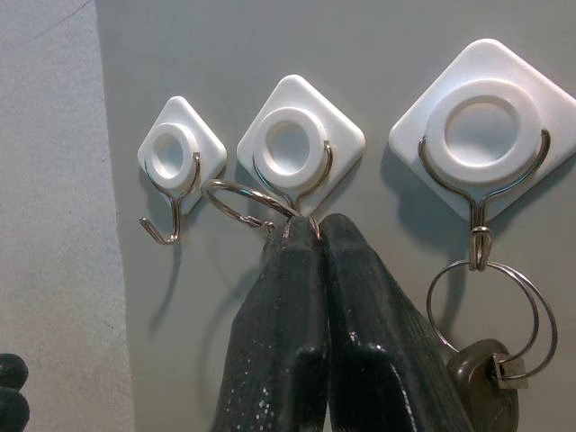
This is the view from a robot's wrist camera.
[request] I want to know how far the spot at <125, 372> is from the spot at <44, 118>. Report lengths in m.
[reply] In the real scene, the spot at <125, 372> and the spot at <44, 118> are separated by 0.152 meters, point to point.
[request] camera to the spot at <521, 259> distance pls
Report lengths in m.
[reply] The distance from the camera to the spot at <521, 259> comes out to 0.098 meters.
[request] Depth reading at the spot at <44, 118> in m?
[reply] The distance from the camera to the spot at <44, 118> comes out to 0.212 meters.
